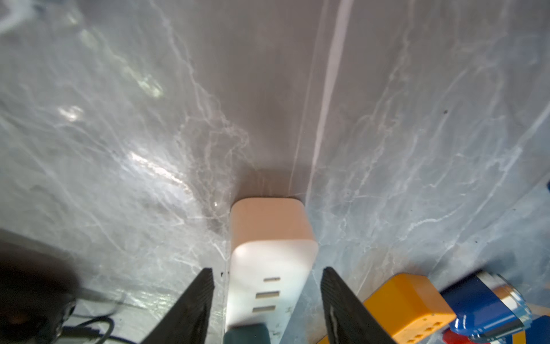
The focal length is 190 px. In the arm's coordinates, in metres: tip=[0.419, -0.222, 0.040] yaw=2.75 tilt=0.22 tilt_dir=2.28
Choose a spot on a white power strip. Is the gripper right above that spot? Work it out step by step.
White power strip: at (267, 259)
Spot straight below the gripper: (269, 277)
Offset right in the image ≈ -0.001 m
Offset up in the image ≈ 0.019 m
Image right, in the arm's axes = (cos(yaw), sin(yaw)) = (cos(2.75), sin(2.75)) = (-0.924, 0.382)
Image up, in the arm's axes = (-sin(yaw), cos(yaw)) = (-0.382, -0.924)
Move = offset right * image right + offset up * image up = -0.001 * (-0.924, 0.382) + 0.019 * (-0.382, -0.924) = (-0.006, -0.018) m
Target = tip + move = (0.419, -0.222) + (-0.006, -0.018) = (0.413, -0.240) m
Length of the move = sqrt((-0.006)^2 + (-0.018)^2) = 0.019 m
Lined up (within 0.02 m)? 0.019 < 0.02, so yes
